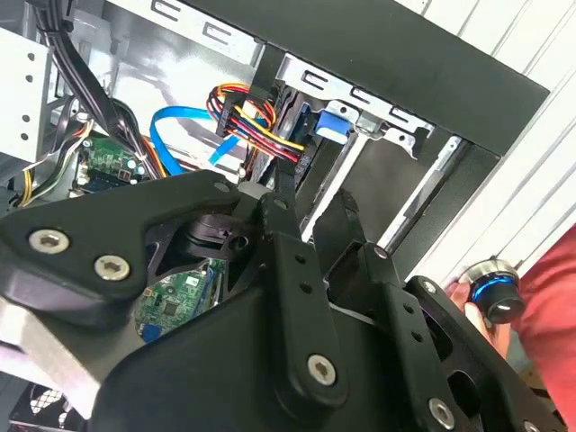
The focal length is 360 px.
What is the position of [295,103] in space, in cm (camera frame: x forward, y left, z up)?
(20.5, -0.5, 6.4)

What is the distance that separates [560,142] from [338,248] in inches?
14.59

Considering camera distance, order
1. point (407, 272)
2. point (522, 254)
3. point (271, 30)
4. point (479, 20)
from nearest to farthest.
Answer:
point (271, 30) → point (407, 272) → point (479, 20) → point (522, 254)

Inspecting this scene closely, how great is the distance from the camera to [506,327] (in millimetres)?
446

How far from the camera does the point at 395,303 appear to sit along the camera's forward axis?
0.091 m

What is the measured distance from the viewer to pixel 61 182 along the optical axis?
1.167ft

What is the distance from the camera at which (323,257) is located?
133 millimetres

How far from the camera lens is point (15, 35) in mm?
155

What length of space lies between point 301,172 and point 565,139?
0.329 meters

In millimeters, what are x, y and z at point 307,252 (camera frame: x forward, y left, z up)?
(94, -6, -10)

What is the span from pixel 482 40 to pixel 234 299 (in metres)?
0.350

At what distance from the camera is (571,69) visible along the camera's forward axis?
13.06 inches

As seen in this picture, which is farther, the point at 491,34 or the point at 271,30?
the point at 491,34

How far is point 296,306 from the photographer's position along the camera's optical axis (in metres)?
0.074

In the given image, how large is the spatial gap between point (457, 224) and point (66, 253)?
1.404 ft

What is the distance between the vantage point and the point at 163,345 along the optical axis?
62 mm

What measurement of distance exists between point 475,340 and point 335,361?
0.177 feet

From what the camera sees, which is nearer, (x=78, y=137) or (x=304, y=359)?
(x=304, y=359)

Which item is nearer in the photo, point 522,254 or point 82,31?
point 82,31

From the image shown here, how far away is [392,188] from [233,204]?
0.578 ft

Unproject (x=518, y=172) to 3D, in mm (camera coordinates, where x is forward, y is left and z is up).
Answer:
(384, -253, 46)

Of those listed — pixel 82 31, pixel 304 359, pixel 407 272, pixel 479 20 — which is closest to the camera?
pixel 304 359

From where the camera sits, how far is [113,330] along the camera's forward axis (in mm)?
66
